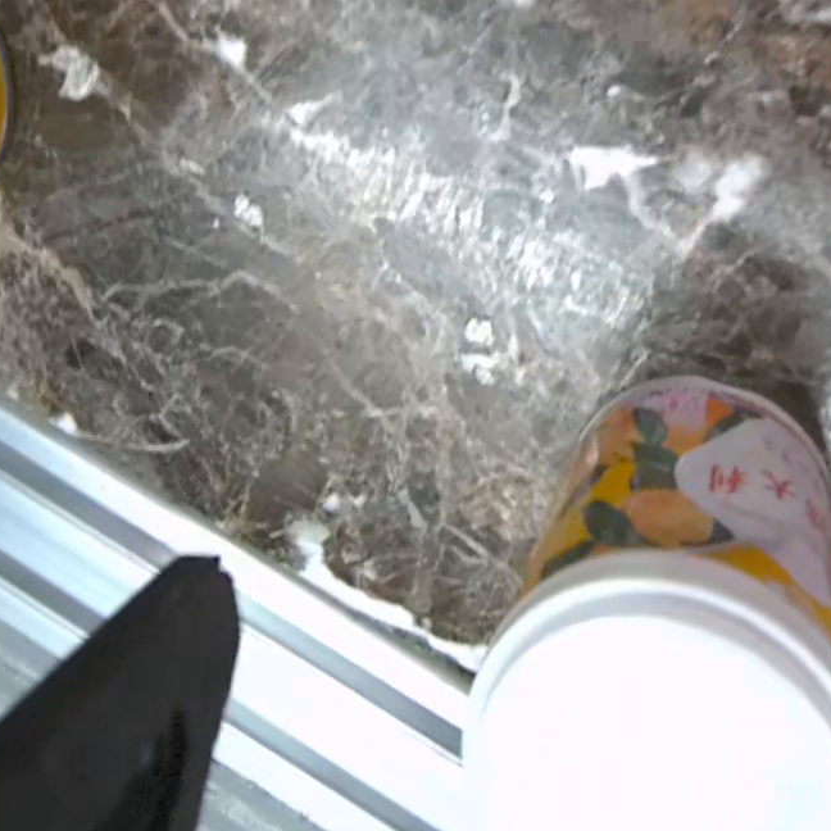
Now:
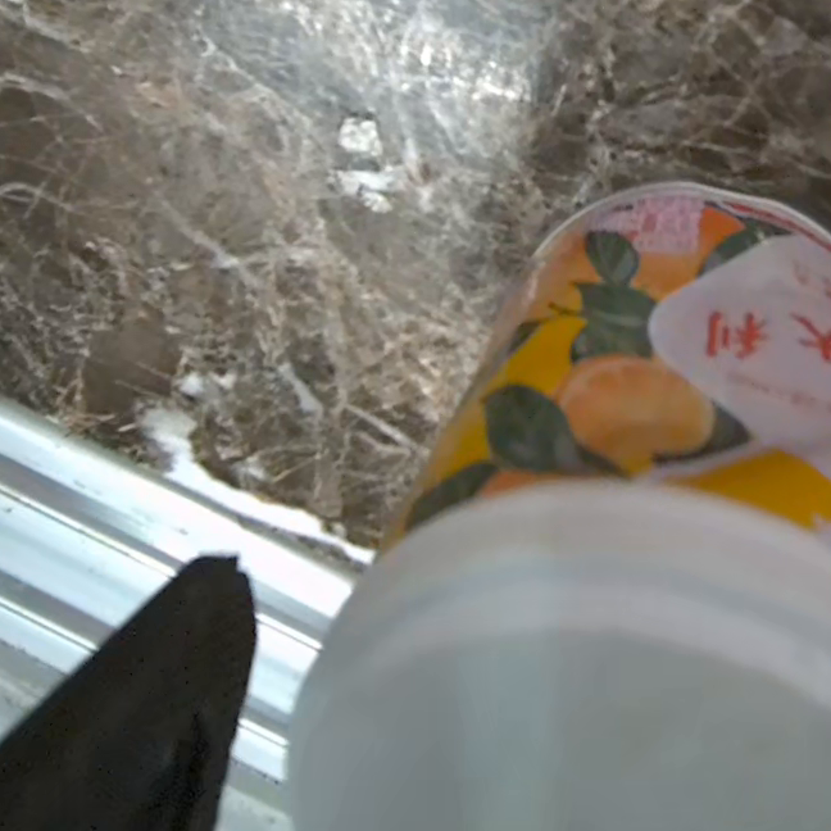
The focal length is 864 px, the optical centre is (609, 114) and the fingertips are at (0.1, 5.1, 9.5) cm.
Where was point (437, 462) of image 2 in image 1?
[553, 545]
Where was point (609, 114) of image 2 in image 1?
[648, 328]
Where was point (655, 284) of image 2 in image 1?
[678, 445]
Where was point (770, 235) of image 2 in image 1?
[750, 417]
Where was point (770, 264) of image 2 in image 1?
[749, 436]
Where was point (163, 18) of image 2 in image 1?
[356, 244]
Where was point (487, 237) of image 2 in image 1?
[560, 406]
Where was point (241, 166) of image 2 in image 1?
[394, 345]
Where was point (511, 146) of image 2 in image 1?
[581, 345]
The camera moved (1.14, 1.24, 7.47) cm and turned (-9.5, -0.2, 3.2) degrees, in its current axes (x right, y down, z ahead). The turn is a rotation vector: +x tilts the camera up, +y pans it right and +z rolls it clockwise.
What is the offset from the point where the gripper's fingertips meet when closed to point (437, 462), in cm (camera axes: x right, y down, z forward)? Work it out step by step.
In image 1: (553, 545)
Lens distortion: small
With the camera's turn undone = (553, 545) rotated by (9.5, 0.2, -3.2) degrees = (578, 381)
Parallax in x = 578 - 437 = 141 px
Pixels from centre = 578 - 609 = -31 px
Depth = (focal length * move right - pixels from centre * move ahead) / parallax = (864 * 1.14 - (-31) * 7.47) / 141 = (984.96 - (-231.57)) / 141 = 1216.53 / 141 = 8.6 cm
Right of the camera: about -1.7 cm
Down from the camera: about 3.2 cm
Offset = (right, down, depth) - fingertips = (-1.7, 3.2, 8.6) - (0.1, 5.1, 9.5) = (-1.8, -1.9, -0.9) cm
Between the fingers? no
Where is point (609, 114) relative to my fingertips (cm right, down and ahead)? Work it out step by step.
In image 1: (648, 328)
Lens distortion: small, but non-square pixels can throw off triangulation
Depth: about 13.2 cm
Right of the camera = (x - centre x) * depth / focal length = (609 - 609) * 13.2 / 864 = 0.0 cm
Down from the camera = (y - centre y) * depth / focal length = (114 - 114) * 13.2 / 864 = 0.0 cm
Offset = (right, down, depth) - fingertips = (0.0, 0.0, 13.2) - (0.1, 5.1, 9.5) = (-0.1, -5.1, 3.7) cm
Between the fingers? no
